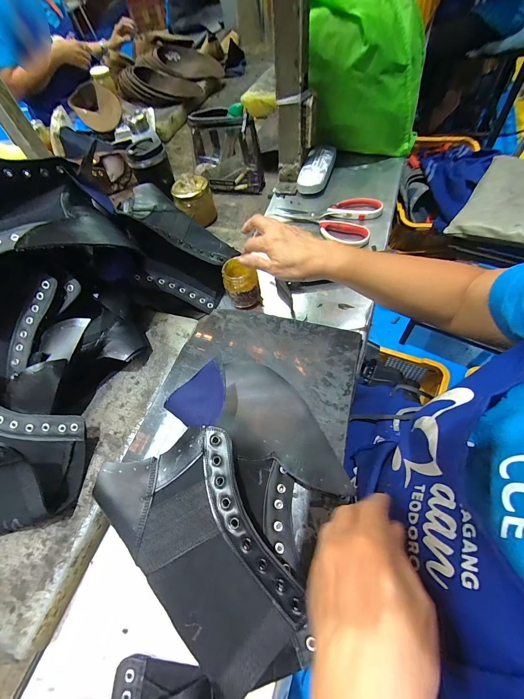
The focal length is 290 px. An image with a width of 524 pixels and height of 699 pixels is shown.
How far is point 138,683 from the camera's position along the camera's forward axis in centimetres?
25.8

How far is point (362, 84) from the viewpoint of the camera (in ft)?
1.932

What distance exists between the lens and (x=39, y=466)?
34.1cm

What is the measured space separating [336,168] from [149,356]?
623 millimetres

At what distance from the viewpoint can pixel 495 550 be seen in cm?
17.5

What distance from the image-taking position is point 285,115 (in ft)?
1.980

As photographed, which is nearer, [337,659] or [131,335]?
[337,659]

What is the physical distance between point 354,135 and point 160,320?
0.584 meters

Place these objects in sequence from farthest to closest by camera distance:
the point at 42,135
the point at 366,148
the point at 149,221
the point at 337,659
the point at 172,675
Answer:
the point at 42,135, the point at 366,148, the point at 149,221, the point at 172,675, the point at 337,659

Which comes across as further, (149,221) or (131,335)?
(149,221)

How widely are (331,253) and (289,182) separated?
42.5 cm

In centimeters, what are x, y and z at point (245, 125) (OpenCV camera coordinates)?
(-3.9, -45.9, 63.0)

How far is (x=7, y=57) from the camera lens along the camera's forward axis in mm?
1140

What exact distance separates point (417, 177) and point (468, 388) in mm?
1448

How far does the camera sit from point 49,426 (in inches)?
13.90

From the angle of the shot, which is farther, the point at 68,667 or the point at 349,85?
the point at 349,85

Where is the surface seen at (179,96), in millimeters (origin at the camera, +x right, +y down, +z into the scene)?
(-272, -807, 972)

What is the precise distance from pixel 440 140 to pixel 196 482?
181.3 centimetres

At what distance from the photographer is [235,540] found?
0.814ft

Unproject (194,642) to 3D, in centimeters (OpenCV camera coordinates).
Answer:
(-5.9, 25.3, 22.5)

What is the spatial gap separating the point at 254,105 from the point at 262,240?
0.817 metres

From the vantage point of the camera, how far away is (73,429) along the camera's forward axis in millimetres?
354

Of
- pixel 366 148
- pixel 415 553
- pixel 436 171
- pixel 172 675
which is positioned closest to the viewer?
pixel 415 553
